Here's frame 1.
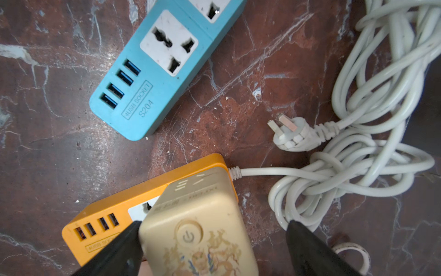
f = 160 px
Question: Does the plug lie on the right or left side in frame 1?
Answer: right

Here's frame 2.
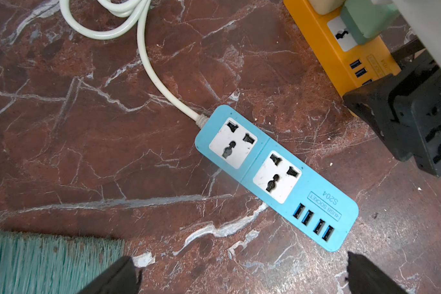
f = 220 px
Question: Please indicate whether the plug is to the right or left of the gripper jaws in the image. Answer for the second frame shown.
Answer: right

